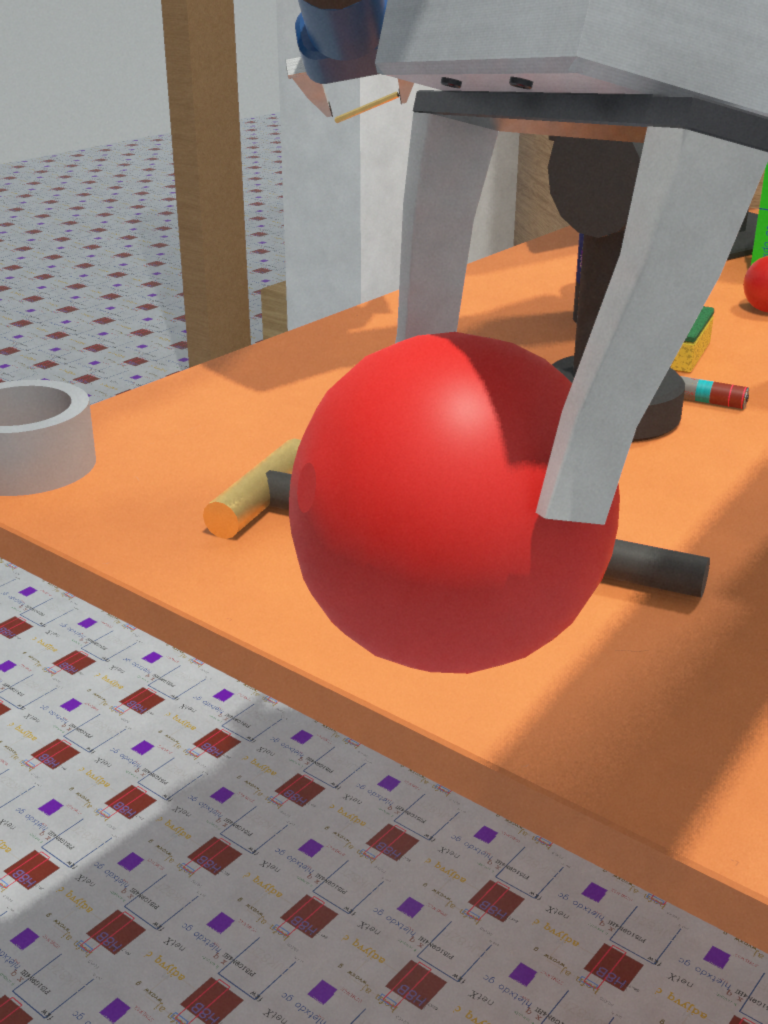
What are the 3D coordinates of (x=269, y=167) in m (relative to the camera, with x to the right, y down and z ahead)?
(-0.529, -1.593, 5.554)

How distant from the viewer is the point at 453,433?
0.256 m

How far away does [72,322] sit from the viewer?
3.580 metres

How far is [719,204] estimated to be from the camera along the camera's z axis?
0.738ft

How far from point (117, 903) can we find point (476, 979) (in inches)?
18.40

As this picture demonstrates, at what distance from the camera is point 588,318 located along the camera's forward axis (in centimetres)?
91.8

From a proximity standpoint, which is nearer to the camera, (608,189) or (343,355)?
(608,189)

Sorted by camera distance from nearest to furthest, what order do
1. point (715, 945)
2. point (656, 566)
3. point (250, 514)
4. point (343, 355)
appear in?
1. point (656, 566)
2. point (250, 514)
3. point (343, 355)
4. point (715, 945)

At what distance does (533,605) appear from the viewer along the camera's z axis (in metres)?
0.264

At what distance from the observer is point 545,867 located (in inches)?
62.90

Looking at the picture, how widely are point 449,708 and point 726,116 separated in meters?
0.446

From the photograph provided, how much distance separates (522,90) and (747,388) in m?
0.759

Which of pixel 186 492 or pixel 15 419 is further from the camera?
pixel 15 419

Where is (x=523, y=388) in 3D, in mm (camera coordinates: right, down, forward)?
(31, -27, 265)

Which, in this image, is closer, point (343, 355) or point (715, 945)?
point (343, 355)

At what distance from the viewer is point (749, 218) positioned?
4.969ft

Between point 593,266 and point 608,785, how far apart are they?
0.455 metres

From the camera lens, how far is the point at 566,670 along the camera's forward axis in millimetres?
658

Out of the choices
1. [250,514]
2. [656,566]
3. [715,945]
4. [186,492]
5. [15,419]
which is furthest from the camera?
[715,945]

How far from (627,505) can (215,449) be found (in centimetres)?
31.1

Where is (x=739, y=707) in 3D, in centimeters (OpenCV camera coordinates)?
(18.6, 10.2, 62.9)

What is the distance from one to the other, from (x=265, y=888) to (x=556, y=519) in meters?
1.412

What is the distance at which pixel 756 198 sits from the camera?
239.1 cm
